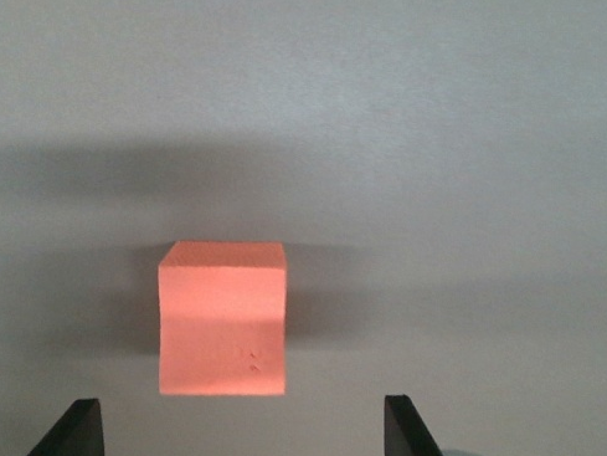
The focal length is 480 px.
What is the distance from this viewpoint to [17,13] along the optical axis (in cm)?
23.6

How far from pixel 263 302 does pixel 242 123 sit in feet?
0.328

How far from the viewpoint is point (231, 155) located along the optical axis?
0.262m

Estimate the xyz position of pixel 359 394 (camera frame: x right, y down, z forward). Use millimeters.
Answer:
(34, 103, 297)

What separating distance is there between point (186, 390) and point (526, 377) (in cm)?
21.3

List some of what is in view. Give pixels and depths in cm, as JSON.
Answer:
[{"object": "orange block", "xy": [222, 319], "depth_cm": 21.8}]

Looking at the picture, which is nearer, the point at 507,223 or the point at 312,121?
the point at 312,121

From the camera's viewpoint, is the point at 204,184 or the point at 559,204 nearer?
the point at 204,184

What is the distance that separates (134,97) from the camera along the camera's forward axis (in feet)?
0.821

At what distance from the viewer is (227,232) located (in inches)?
10.61

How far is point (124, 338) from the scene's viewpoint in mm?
275

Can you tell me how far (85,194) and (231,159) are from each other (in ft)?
0.272

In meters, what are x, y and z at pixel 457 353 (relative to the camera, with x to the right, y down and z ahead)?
(0.094, 0.077, 0.298)

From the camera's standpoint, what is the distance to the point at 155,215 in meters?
0.263

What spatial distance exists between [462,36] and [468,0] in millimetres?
18

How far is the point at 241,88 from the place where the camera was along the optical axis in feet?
0.837

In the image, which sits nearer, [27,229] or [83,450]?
[83,450]

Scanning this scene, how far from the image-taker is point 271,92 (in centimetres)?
25.7
